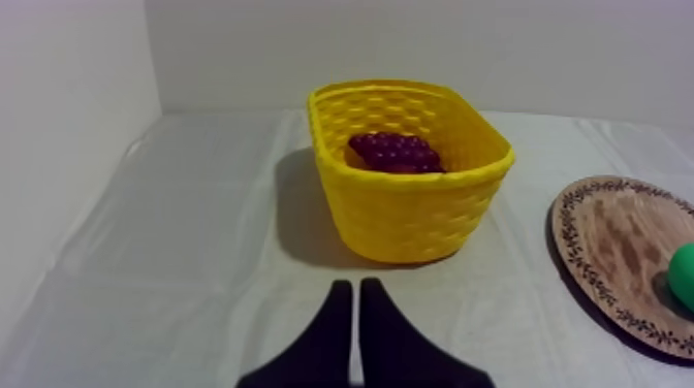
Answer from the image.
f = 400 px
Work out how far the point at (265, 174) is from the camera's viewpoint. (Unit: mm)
538
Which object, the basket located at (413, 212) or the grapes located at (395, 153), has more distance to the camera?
grapes
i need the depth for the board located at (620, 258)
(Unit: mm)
384
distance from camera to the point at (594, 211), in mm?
451
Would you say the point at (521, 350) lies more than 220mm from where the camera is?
Yes
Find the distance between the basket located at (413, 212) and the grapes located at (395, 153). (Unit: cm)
15.7
